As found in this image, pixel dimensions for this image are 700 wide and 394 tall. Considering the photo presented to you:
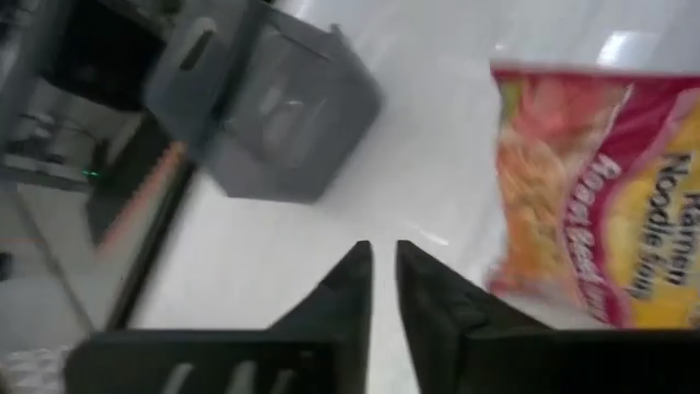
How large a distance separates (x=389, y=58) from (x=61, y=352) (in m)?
0.389

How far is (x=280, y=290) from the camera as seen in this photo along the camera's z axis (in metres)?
0.309

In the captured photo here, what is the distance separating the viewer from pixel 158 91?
33.5 cm

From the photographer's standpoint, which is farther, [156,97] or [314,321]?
[156,97]

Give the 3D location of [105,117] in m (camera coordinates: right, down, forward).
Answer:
(-1.659, -0.554, 2.357)

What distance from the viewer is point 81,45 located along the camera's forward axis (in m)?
1.799

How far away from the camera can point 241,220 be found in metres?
0.351

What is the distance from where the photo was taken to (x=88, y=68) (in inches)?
73.37

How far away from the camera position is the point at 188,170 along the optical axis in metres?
0.401

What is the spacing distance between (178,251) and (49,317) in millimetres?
2610

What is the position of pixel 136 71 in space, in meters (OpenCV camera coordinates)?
(-1.258, -0.747, 2.042)

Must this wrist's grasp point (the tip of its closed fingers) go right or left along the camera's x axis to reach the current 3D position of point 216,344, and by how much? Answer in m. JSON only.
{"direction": "left", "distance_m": 0.024}

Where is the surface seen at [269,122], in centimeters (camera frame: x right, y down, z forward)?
(-8.4, -7.9, 35.8)

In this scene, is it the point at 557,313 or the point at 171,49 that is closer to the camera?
the point at 557,313

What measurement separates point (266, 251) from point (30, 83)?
8.111 feet

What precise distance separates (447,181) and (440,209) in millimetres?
21

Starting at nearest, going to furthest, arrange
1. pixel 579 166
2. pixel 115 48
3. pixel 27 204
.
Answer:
pixel 579 166, pixel 115 48, pixel 27 204

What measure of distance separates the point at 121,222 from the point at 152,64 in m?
0.951

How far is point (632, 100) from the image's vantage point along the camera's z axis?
0.440ft

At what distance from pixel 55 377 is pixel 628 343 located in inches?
15.43

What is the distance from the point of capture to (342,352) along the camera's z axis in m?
0.044

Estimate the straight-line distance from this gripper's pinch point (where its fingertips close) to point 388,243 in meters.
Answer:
0.160

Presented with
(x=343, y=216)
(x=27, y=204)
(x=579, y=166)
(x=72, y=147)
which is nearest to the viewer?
(x=579, y=166)

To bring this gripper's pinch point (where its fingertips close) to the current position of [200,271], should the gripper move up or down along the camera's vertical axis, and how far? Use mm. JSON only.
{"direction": "down", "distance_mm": 55}

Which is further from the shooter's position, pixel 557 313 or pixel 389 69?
pixel 389 69

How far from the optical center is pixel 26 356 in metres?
0.299

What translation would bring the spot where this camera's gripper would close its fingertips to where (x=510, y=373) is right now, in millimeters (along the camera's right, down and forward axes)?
(9, 2, -66)
